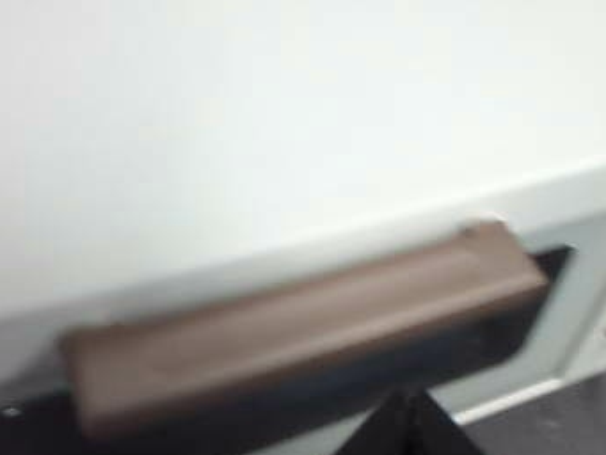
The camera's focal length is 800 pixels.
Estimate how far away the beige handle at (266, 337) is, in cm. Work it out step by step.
Real size ≈ 13.4 cm
Edges: (72, 389), (537, 267)
Apparent size = sqrt((537 - 72)^2 + (389 - 267)^2) = 481 px
Depth = focal length * real size / apparent size = 800 * 13.4 / 481 = 22.3 cm
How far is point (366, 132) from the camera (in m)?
0.256
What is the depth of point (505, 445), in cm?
42.4
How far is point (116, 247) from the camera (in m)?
0.213
